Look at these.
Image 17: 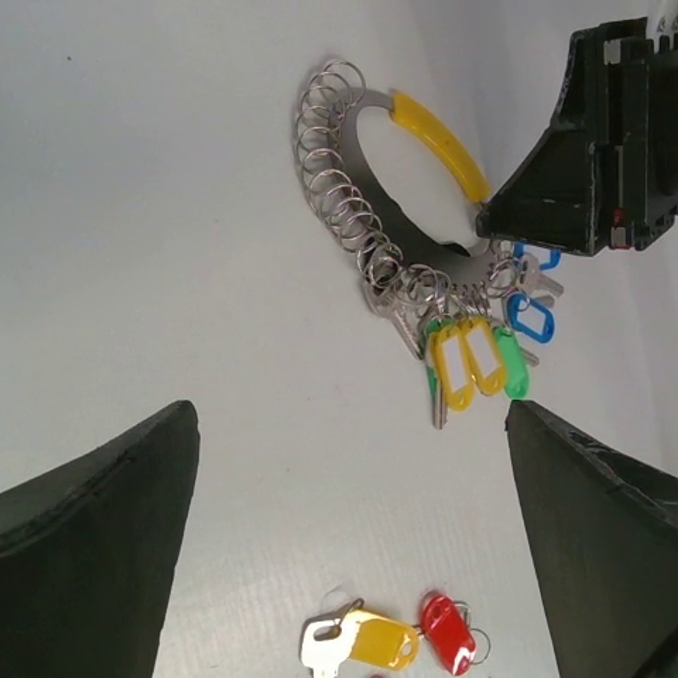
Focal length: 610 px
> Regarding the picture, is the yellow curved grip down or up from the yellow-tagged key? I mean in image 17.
up
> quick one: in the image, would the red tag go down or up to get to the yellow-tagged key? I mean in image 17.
up
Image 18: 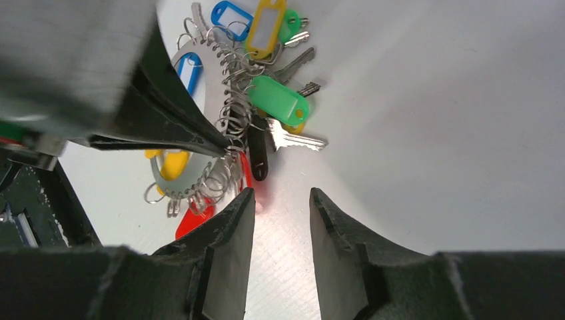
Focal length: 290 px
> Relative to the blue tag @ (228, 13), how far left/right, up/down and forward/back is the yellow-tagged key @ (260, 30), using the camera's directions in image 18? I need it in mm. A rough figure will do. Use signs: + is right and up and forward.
[28, -24, -22]
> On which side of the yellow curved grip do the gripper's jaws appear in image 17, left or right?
left
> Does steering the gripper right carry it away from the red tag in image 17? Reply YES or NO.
NO
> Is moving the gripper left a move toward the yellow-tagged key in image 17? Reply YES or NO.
NO
